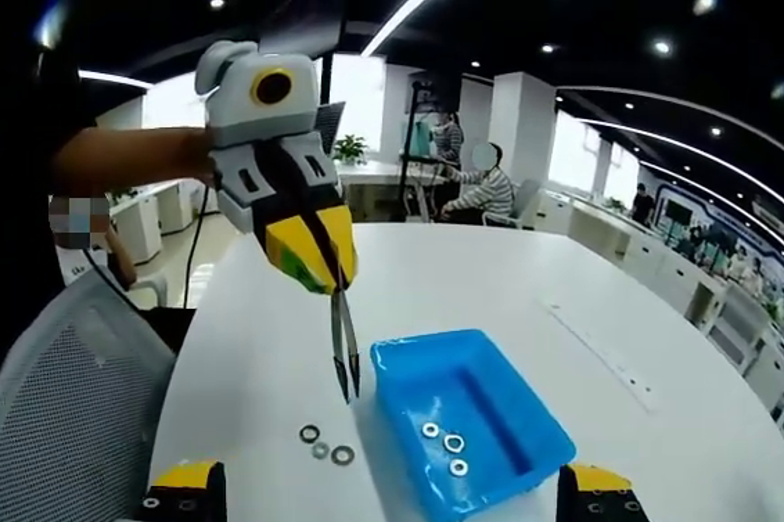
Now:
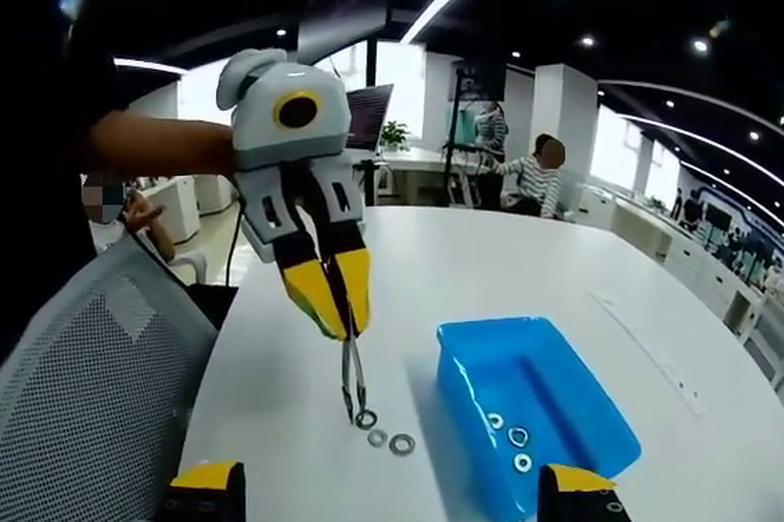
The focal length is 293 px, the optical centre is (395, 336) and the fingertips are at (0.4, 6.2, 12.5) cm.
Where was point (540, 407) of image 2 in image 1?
[479, 415]
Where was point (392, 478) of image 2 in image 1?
[334, 486]
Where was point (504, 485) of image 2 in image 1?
[440, 489]
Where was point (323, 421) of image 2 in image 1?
[273, 435]
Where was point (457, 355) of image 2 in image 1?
[392, 371]
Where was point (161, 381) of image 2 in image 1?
[125, 406]
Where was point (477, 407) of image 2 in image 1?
[411, 418]
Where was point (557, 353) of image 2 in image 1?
[492, 363]
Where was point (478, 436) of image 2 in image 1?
[413, 445]
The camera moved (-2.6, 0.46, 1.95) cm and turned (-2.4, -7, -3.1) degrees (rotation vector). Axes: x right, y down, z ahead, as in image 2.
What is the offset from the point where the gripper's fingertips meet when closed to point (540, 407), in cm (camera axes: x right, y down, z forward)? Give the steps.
Same point in image 1: (479, 415)
Lens distortion: too large to triangulate
Depth by eye: about 24.4 cm
Right of the camera: about 13.6 cm
Down from the camera: about 6.6 cm
From the fingertips = (right, down, depth) - fingertips = (13.6, 6.6, 24.4) - (0.4, 6.2, 12.5) = (13.2, 0.4, 11.9) cm
Between the fingers? no
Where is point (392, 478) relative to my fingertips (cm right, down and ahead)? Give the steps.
Same point in image 1: (334, 486)
Lens distortion: too large to triangulate
Depth by eye: about 19.3 cm
Right of the camera: about -0.2 cm
Down from the camera: about 10.2 cm
From the fingertips = (right, down, depth) - fingertips = (-0.2, 10.2, 19.3) - (0.4, 6.2, 12.5) = (-0.6, 4.0, 6.8) cm
Between the fingers? no
